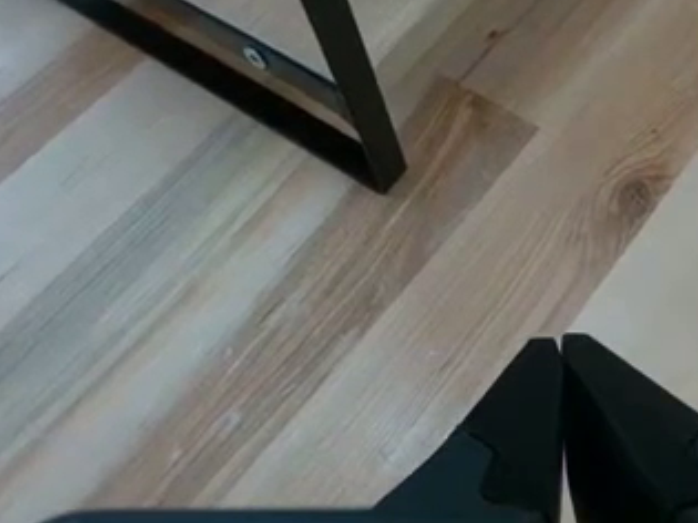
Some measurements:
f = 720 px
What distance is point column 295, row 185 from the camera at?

The z-distance from the camera to point column 295, row 185 is 22.6 centimetres.

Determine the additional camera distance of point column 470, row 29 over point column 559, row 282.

Point column 470, row 29 sits deeper in the scene than point column 559, row 282, by 4.3 centimetres.

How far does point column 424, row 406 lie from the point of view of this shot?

The distance between the lens and point column 424, row 406 is 18.5 centimetres.

